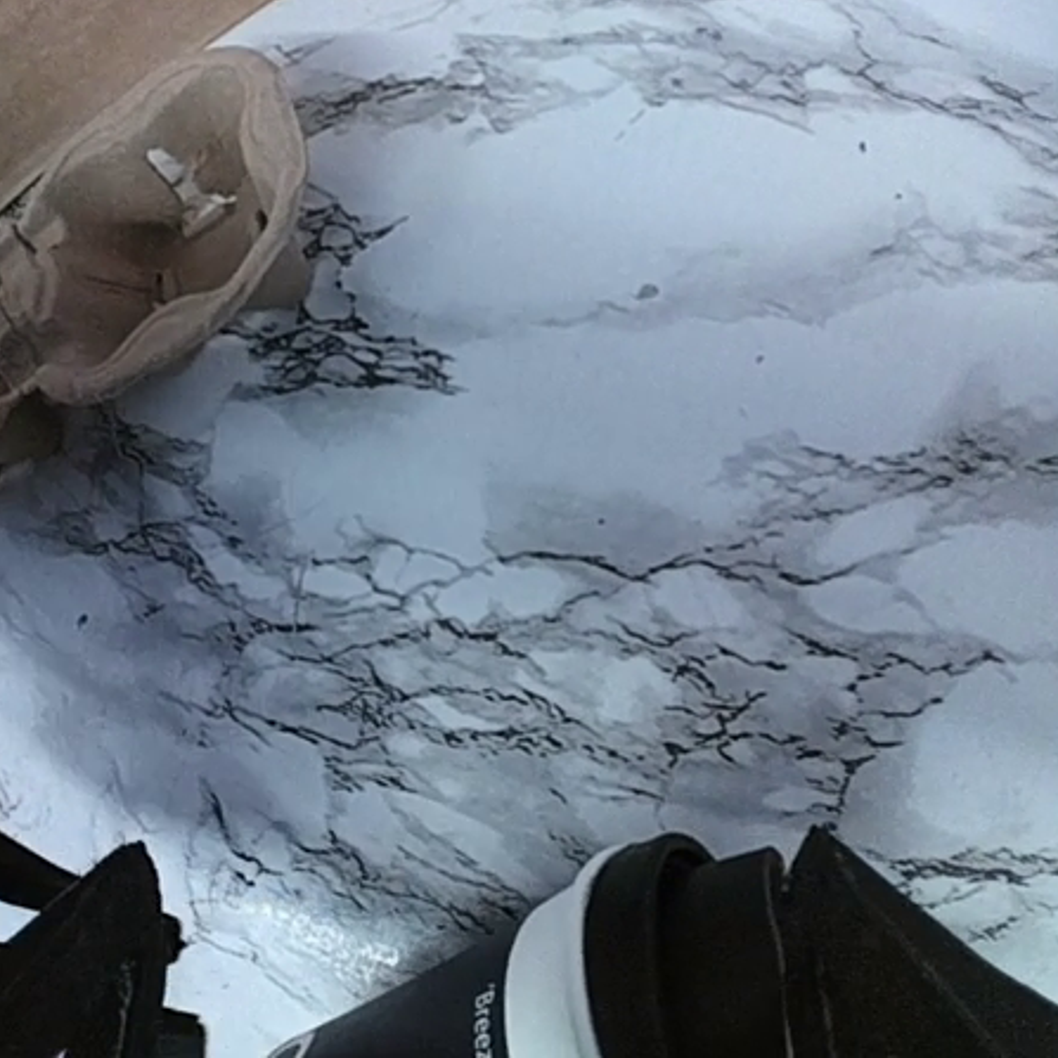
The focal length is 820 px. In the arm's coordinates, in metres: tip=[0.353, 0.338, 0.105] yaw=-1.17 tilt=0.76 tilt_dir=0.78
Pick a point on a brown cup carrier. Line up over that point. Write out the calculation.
Brown cup carrier: at (157, 228)
Going straight down, the gripper lands at: (607, 794)
Offset right in the picture ~ -0.141 m
Offset up in the picture ~ 0.177 m
Picture right, in the arm's axes = (cos(yaw), sin(yaw)) = (cos(-1.17), sin(-1.17)) = (0.390, -0.921)
Picture up, in the arm's axes = (-sin(yaw), cos(yaw)) = (0.921, 0.390)
Move = offset right * picture right + offset up * picture up = -0.141 * (0.390, -0.921) + 0.177 * (0.921, 0.390) = (0.108, 0.199) m
New position = tip + move = (0.353, 0.338) + (0.108, 0.199) = (0.461, 0.537) m
Distance to move = sqrt(0.108**2 + 0.199**2) = 0.226 m
Lined up already (within 0.02 m)? 0.226 >= 0.02, so no
